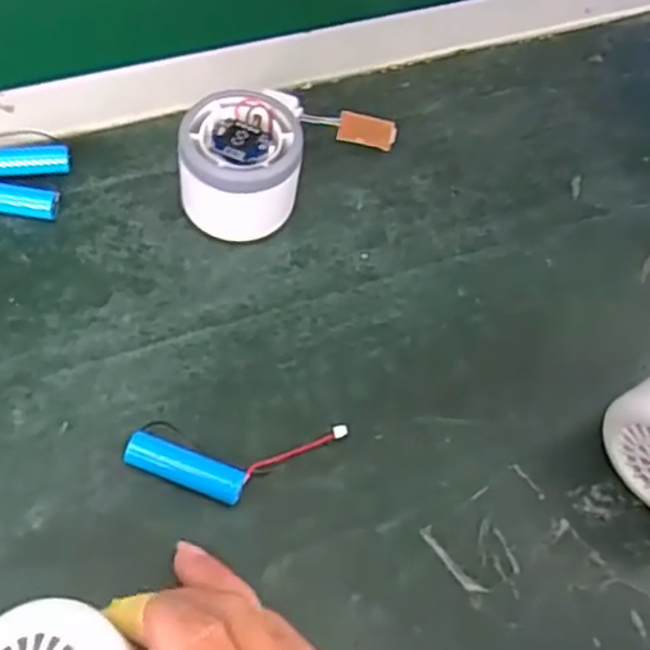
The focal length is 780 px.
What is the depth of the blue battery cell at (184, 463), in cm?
32.7
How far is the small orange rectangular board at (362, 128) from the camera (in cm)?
43.0
